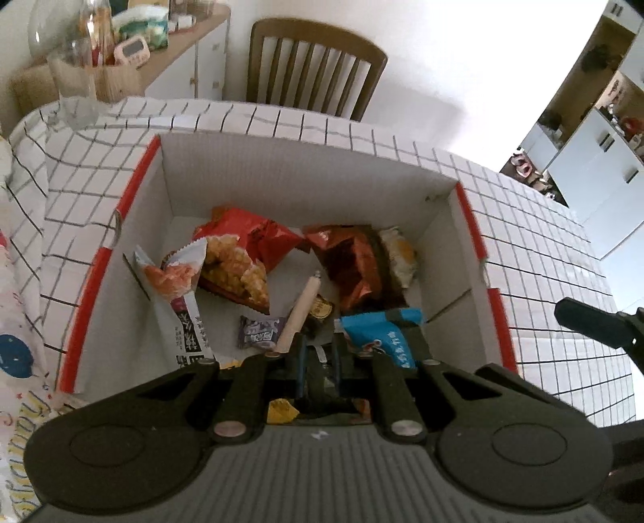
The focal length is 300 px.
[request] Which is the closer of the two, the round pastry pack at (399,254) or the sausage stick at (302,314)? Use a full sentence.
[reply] Between the round pastry pack at (399,254) and the sausage stick at (302,314), the one closer to the camera is the sausage stick.
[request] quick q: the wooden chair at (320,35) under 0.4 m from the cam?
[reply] no
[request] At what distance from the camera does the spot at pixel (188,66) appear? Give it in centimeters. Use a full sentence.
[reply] The spot at pixel (188,66) lies at roughly 52.7 cm from the camera.
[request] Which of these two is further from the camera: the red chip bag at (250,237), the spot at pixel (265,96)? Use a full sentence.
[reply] Out of the red chip bag at (250,237) and the spot at pixel (265,96), the one further from the camera is the spot at pixel (265,96).
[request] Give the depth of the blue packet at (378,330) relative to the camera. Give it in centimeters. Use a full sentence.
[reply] Relative to the camera, the blue packet at (378,330) sits at a depth of 20.5 cm.
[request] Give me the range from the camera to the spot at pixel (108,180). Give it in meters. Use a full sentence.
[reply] Looking through the camera, the spot at pixel (108,180) is about 0.284 m away.
